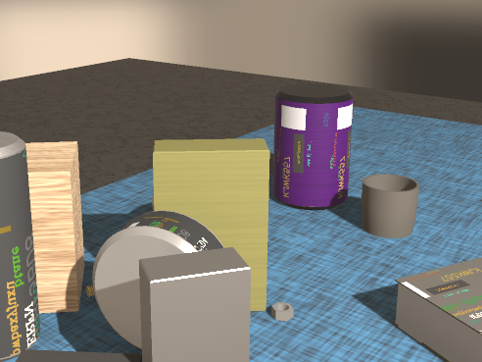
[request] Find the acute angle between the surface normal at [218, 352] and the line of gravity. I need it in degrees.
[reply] 90
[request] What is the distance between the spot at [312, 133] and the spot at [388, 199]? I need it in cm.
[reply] 9.4
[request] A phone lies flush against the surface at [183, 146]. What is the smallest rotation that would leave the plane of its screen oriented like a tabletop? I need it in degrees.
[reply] 1
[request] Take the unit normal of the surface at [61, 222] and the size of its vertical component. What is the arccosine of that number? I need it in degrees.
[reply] 90
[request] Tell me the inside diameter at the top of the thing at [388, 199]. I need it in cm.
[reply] 4.4
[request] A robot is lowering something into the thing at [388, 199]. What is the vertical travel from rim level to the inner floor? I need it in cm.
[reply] 3.9
